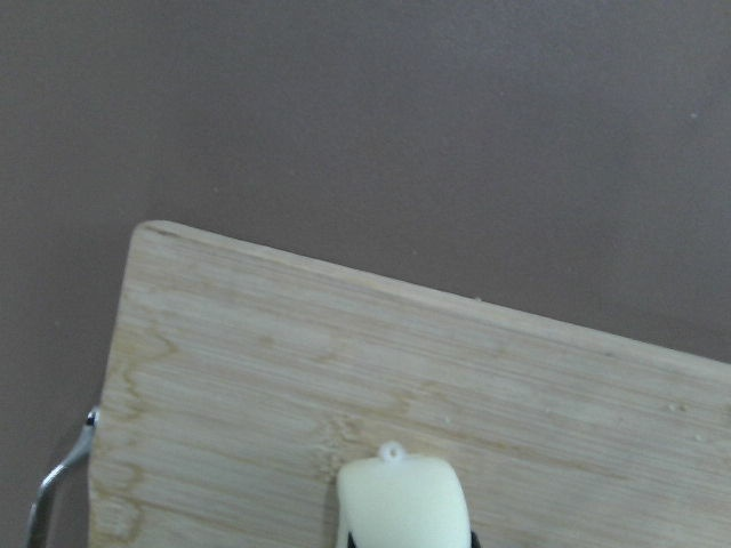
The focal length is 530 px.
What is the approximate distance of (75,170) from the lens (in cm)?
17.1

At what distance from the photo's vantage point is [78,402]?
0.589 ft

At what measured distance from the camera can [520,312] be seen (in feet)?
0.522

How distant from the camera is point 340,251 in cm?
17.1

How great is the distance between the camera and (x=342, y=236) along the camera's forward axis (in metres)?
0.170

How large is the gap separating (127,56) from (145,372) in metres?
0.099

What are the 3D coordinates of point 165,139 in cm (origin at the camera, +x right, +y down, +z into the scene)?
(-6.5, -4.2, 16.9)

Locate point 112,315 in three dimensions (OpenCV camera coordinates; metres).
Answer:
(-0.085, 0.014, 0.176)

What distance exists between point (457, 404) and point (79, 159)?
0.467 ft

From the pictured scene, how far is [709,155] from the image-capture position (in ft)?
0.538

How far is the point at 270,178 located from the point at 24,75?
85 mm

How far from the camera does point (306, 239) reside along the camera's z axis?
170mm

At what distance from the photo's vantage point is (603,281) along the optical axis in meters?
0.169

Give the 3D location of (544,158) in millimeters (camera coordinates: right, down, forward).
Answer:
(56, -36, 166)

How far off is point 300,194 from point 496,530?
0.119 metres

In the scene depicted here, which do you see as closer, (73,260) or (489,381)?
(489,381)

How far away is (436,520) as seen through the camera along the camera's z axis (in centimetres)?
13.7

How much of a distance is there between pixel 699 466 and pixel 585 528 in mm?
38

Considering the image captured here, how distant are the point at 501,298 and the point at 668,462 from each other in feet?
0.221

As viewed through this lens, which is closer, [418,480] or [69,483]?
[418,480]
